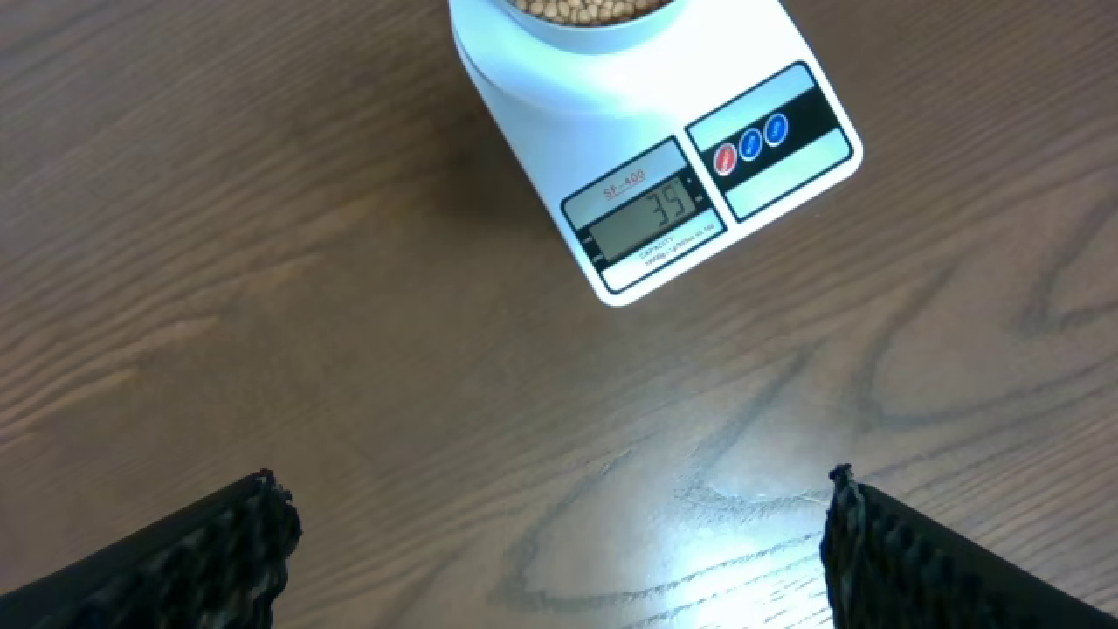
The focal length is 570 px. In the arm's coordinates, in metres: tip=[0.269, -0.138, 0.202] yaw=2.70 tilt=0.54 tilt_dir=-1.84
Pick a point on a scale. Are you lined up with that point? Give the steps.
Scale: pixel (673, 121)
Where the gripper would land: (598, 408)
Error right in the picture ≈ 0.036 m
Error up in the picture ≈ 0.144 m
Picture right, in the arm's axes = (cos(yaw), sin(yaw)) = (cos(2.70), sin(2.70)) = (-0.904, 0.427)
Picture up, in the arm's axes = (-sin(yaw), cos(yaw)) = (-0.427, -0.904)
Move = error right * picture right + error up * picture up = 0.036 * (-0.904, 0.427) + 0.144 * (-0.427, -0.904) = (-0.094, -0.115) m
Goal = tip + move = (0.269, -0.138) + (-0.094, -0.115) = (0.175, -0.253) m
Distance to move = sqrt((-0.094)^2 + (-0.115)^2) = 0.149 m
Lined up (within 0.02 m)? 0.149 >= 0.02, so no
